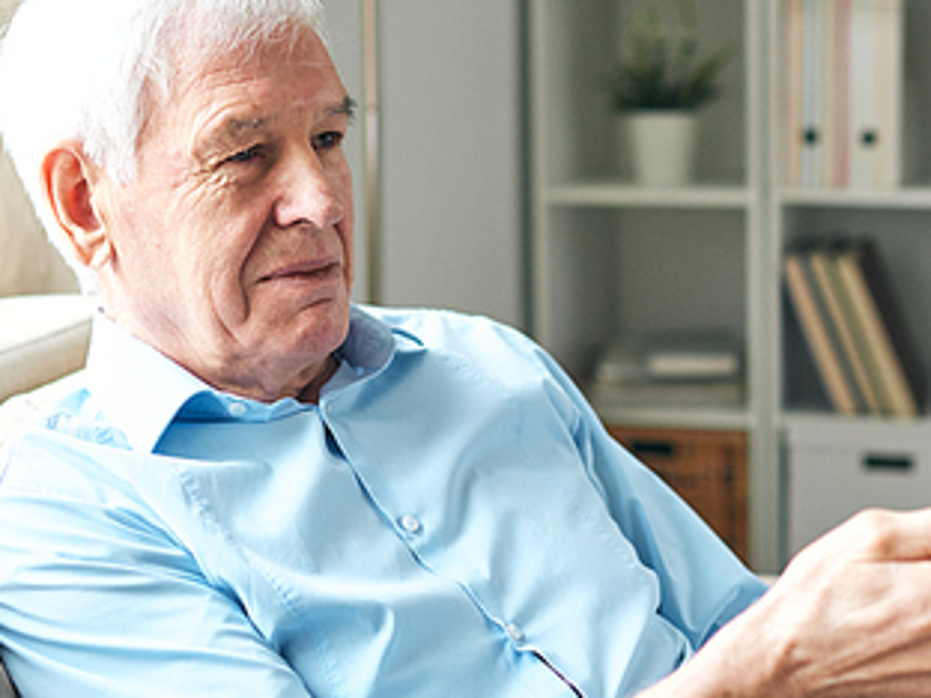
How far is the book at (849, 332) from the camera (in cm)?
316.6
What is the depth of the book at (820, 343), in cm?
317.6
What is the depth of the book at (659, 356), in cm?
327.5
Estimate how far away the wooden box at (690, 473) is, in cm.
320.3
